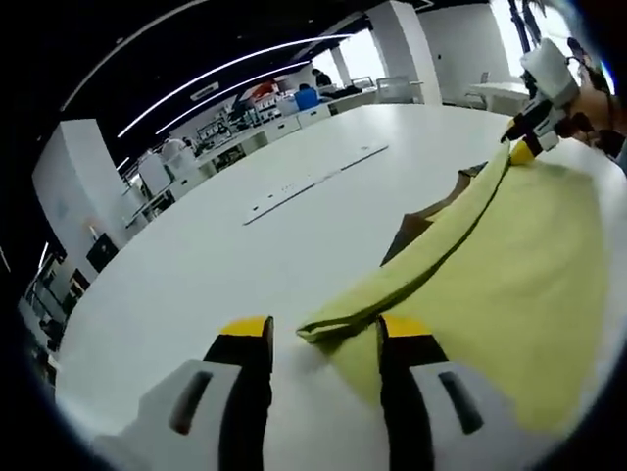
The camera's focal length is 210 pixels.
- Ranking the spot at 309,354 and the spot at 322,248 by distance from the camera, which comes out farther? Reply in plain English.
- The farther one is the spot at 322,248.
- Ranking the spot at 394,296 and the spot at 374,91 by distance from the camera, which comes out farther? Reply in plain English.
- The farther one is the spot at 374,91.
- Ranking the spot at 260,159 and the spot at 296,94 by distance from the camera, which comes out farther? Reply in plain English.
- The farther one is the spot at 296,94.
- does the spot at 367,387 sit further than 0.069 metres away from the lens
Reply YES or NO.
- YES.
- what is distance between the spot at 394,296 and the spot at 296,94
Reply in plain English.
- It's about 2.678 metres.
